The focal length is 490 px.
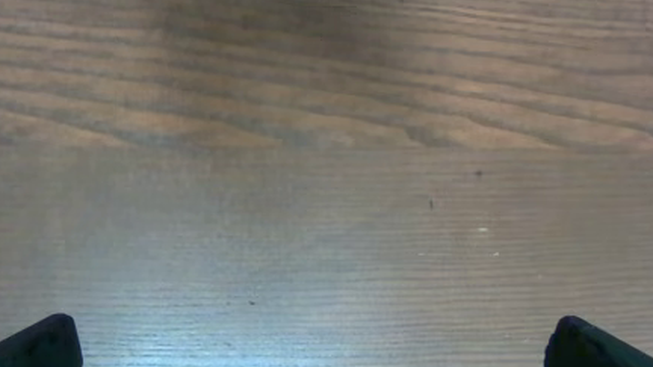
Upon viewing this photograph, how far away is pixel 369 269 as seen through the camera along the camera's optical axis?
302 millimetres

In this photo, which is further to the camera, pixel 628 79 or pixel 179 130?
pixel 628 79

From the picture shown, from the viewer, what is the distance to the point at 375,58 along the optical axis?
1.020ft

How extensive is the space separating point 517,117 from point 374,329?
16.6 centimetres

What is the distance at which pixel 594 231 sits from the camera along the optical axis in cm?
33.1

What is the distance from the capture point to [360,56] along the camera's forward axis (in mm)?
309

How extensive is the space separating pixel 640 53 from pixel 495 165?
0.456ft

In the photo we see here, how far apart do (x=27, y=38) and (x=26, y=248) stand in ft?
0.394

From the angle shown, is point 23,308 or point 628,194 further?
point 628,194

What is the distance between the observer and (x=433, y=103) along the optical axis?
316 mm

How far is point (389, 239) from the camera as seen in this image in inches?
12.03

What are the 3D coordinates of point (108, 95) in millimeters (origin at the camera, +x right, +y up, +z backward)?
(-128, 51, -280)

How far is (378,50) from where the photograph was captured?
1.022 feet

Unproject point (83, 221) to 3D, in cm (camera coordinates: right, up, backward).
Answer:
(-13.8, -2.1, -27.4)

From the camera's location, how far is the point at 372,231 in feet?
0.997

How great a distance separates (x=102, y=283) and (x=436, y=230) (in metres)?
0.201

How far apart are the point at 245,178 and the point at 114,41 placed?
0.368 feet

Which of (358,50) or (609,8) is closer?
(358,50)

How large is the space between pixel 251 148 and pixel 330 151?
0.048m

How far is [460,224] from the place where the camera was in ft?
1.031

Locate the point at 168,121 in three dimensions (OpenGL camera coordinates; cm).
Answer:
(-9.3, 3.7, -28.6)
